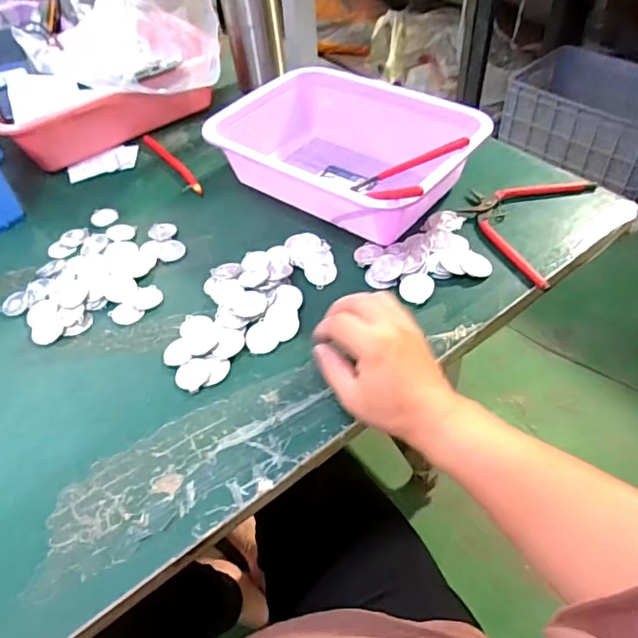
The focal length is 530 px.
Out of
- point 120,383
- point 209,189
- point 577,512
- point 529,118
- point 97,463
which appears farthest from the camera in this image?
point 529,118

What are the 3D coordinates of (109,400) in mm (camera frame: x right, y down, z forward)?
(-175, 68, 441)

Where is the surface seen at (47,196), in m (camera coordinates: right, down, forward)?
(-0.332, -0.149, 0.647)

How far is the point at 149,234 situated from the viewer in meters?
0.567

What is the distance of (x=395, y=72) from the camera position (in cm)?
209.6

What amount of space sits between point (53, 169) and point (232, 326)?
0.378m

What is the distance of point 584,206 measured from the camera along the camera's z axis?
0.538m

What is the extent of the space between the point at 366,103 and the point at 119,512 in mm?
502

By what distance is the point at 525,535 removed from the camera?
12.24 inches

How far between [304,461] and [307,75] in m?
0.468

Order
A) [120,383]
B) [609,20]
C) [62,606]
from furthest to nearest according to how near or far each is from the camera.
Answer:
1. [609,20]
2. [120,383]
3. [62,606]

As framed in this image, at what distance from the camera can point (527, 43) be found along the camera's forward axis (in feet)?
6.091

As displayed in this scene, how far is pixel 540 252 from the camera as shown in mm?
508

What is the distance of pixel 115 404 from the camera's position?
438 mm

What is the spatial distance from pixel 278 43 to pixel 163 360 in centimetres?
50.5

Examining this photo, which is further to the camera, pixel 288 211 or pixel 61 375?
pixel 288 211

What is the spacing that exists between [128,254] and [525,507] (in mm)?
429

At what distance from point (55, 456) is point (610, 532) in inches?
15.09

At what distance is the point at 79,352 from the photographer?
1.554 feet

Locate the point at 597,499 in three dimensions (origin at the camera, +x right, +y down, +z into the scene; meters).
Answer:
(0.155, 0.101, 0.296)

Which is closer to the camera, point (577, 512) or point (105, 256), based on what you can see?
point (577, 512)

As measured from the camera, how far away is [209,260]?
53.7 centimetres

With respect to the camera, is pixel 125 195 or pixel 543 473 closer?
pixel 543 473
